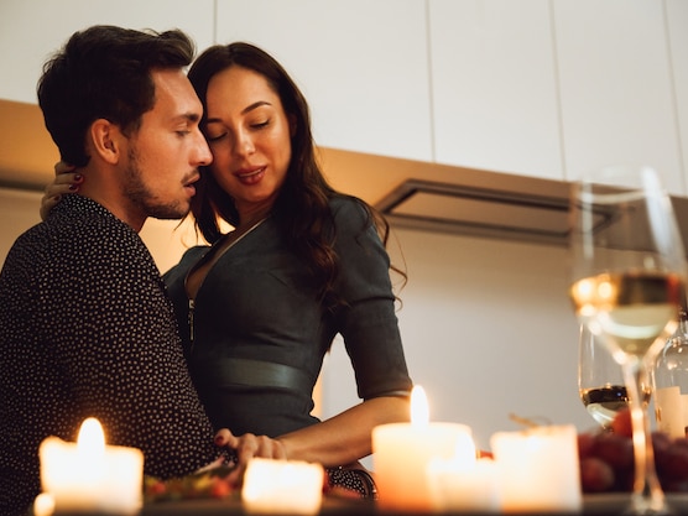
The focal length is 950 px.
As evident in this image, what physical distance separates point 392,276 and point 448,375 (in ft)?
1.07

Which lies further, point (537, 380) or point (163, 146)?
point (537, 380)

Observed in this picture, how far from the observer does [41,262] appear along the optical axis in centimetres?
106

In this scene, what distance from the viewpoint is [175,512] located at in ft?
1.69

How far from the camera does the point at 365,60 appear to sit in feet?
7.73

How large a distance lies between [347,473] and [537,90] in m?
1.56

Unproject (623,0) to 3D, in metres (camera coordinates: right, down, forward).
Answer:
(0.80, -0.74, 2.73)

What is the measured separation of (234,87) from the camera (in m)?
1.56

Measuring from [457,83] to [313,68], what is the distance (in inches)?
15.3

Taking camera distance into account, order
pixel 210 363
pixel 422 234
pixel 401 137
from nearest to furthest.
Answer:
1. pixel 210 363
2. pixel 401 137
3. pixel 422 234

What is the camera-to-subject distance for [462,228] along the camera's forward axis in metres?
2.81

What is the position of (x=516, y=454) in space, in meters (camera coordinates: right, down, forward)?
(0.11, 0.12, 0.59)

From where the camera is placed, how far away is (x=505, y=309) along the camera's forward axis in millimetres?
2868

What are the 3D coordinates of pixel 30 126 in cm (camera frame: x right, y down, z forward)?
(-69, -29, 210)

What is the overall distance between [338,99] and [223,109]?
787 mm

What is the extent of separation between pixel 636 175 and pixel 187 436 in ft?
1.72

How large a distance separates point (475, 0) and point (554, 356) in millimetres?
1091

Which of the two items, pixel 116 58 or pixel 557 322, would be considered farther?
pixel 557 322

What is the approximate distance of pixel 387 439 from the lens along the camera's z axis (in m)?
0.66

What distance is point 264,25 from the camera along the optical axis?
2270mm

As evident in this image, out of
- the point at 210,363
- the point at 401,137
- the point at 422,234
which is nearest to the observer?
the point at 210,363

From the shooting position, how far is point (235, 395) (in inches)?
50.9

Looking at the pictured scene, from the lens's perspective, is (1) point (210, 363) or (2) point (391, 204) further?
(2) point (391, 204)
